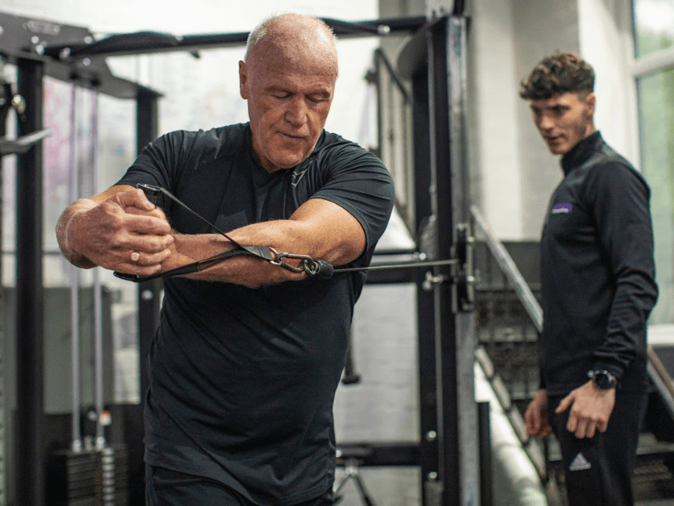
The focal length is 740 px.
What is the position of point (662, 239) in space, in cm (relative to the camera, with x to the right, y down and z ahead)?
(211, -9, 472)

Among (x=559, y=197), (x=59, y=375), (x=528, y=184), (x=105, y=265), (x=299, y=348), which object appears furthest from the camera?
(x=528, y=184)

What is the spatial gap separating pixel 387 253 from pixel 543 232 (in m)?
1.26

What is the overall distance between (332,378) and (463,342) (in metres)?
1.47

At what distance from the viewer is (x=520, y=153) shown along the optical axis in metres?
5.35

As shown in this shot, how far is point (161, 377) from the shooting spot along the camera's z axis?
1.30 metres

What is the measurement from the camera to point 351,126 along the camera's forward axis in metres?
4.13

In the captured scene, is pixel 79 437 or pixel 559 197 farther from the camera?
pixel 79 437

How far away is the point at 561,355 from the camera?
1983mm

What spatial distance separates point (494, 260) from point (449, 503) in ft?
6.96

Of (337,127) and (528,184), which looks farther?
(528,184)

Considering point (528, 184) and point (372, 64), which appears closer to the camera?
point (372, 64)

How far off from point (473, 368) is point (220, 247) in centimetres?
180

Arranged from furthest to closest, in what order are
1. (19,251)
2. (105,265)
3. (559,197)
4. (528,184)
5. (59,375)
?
1. (528,184)
2. (59,375)
3. (19,251)
4. (559,197)
5. (105,265)

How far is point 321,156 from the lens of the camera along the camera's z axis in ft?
4.58

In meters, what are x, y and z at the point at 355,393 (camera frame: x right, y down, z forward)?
(0.11, 0.82, 4.28)

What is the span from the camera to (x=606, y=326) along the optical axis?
1916 mm

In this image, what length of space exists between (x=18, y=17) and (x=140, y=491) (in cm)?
215

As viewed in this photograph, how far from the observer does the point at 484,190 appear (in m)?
5.30

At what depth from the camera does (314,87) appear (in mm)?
1275

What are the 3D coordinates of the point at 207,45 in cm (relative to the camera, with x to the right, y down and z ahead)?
(-49, -79, 283)

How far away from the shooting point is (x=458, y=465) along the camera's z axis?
9.10 ft

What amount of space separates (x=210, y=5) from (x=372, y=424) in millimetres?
2566
